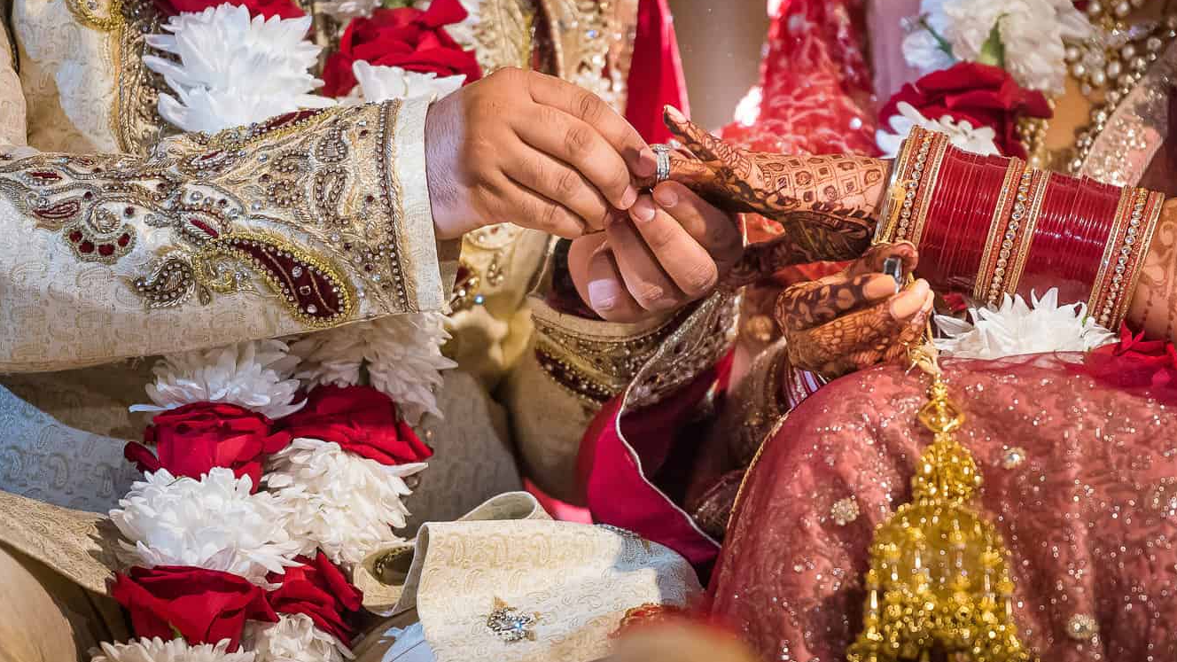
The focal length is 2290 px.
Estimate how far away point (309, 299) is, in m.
1.18
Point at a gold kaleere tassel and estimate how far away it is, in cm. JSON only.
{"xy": [940, 600], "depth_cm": 99.8}
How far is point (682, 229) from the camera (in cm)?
119.9
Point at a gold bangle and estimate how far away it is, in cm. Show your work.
Position in the image: (1011, 233)
Opposite edges: (986, 304), (1034, 166)
Apparent span = √((1034 - 986)² + (304 - 166)²) = 146 px
True span ≈ 7.5 cm
Depth = focal length × true span / apparent span = 2290 × 7.5 / 146 = 117.6 cm
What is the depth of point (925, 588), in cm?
99.8
